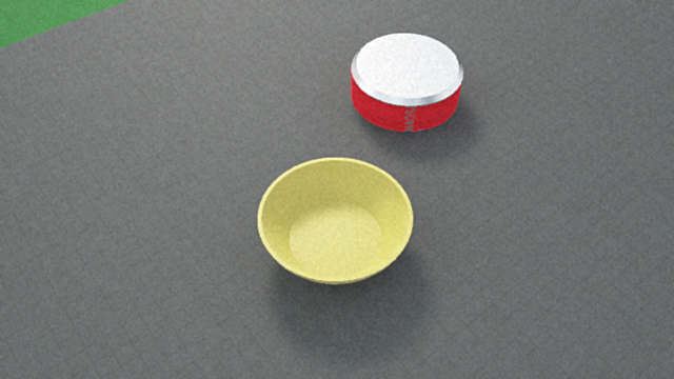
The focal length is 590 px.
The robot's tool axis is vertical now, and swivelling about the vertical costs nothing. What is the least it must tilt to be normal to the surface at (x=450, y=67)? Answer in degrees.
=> 0
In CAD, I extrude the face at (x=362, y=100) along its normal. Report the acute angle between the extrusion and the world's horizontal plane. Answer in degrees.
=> 0
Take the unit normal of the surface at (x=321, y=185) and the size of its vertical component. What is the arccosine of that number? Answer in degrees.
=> 52
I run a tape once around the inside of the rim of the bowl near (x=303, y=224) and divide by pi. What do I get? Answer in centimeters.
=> 9
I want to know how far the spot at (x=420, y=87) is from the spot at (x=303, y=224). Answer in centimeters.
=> 13
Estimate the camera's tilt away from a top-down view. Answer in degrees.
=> 40
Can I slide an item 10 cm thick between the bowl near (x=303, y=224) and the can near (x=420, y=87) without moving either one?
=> No.
